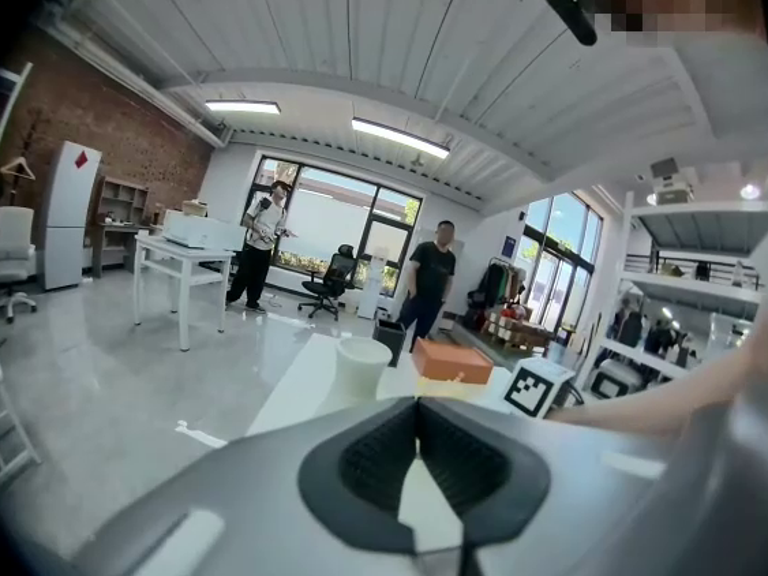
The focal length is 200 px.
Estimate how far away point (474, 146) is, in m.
2.336
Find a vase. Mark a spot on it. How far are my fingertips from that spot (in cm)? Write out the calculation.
Where the fingertips would meet: at (426, 389), depth ≈ 11.0 cm
Vase: at (362, 359), depth ≈ 19.8 cm
Ahead = object depth - fingertip depth = 19.8 - 11.0 = 8.8 cm
Right of the fingertips ≈ -5.8 cm
Down from the fingertips ≈ 1.2 cm
Straight-line distance = sqrt(ahead^2 + right^2 + down^2) = sqrt(8.8^2 + (-5.8)^2 + 1.2^2) = 10.6 cm
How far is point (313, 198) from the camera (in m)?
3.611
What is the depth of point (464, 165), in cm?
289.5
